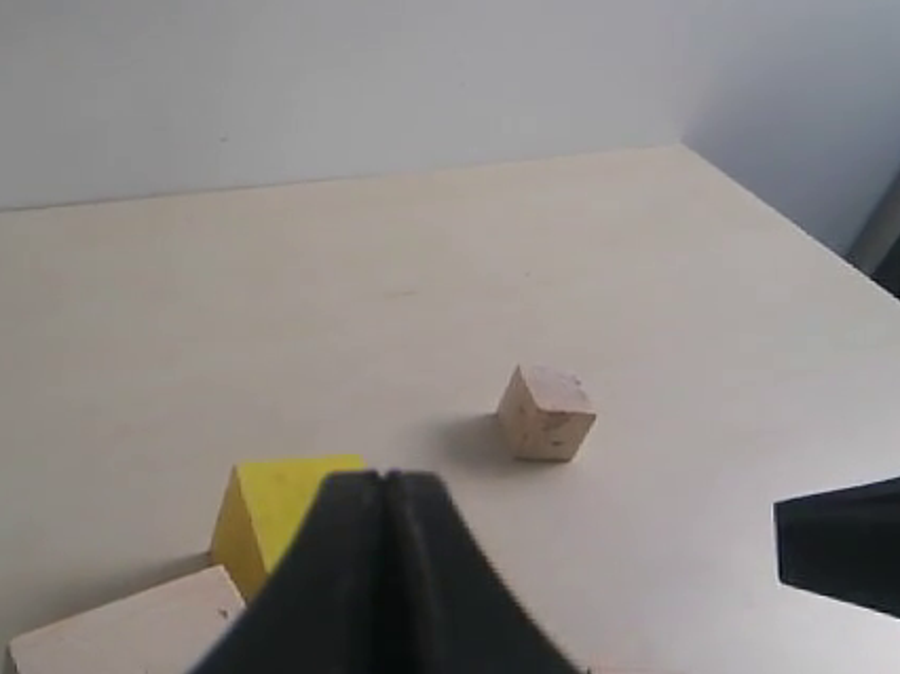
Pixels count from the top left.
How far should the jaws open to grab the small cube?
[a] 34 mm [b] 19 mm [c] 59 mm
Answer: c
